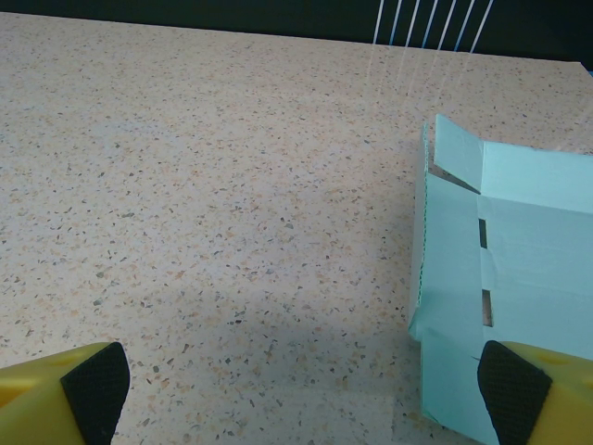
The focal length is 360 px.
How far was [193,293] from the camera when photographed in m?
0.194

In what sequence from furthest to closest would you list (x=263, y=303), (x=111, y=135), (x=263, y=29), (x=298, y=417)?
(x=263, y=29), (x=111, y=135), (x=263, y=303), (x=298, y=417)

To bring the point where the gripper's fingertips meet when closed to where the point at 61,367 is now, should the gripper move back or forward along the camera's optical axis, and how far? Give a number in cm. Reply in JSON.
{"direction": "back", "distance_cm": 1.7}

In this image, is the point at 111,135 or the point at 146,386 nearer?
the point at 146,386

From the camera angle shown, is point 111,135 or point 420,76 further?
point 420,76

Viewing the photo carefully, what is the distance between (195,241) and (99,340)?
2.82 inches

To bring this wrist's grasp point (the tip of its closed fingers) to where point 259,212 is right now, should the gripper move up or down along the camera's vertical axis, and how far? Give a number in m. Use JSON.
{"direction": "up", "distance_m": 0.043}

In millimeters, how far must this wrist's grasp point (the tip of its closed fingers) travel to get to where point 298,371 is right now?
84

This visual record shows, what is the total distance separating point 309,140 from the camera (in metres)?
0.285

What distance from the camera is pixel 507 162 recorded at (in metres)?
0.237

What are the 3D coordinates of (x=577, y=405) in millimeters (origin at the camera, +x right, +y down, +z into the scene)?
(49, 31, 62)

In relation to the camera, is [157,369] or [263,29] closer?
[157,369]

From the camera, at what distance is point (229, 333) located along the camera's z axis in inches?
7.12

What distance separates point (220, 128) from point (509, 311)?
0.773 ft

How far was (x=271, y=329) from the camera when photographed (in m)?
0.183

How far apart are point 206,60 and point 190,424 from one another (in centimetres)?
33.0

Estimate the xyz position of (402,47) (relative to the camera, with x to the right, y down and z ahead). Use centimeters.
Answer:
(11.7, -20.0, 40.3)

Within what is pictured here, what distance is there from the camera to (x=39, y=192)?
237 mm

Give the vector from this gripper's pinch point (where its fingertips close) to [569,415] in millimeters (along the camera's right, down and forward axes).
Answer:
(47, -1, -29)

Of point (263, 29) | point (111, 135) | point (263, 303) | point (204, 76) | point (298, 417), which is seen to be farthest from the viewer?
point (263, 29)

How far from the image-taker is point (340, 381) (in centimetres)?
16.8

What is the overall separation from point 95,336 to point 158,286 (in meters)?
0.038

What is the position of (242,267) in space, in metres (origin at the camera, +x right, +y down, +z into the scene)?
(-0.032, 0.023, 0.206)

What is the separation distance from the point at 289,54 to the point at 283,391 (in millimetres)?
335

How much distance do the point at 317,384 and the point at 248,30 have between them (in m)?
0.395

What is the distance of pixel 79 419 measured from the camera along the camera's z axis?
7.4 centimetres

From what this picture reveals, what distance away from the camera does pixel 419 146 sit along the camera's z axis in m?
0.287
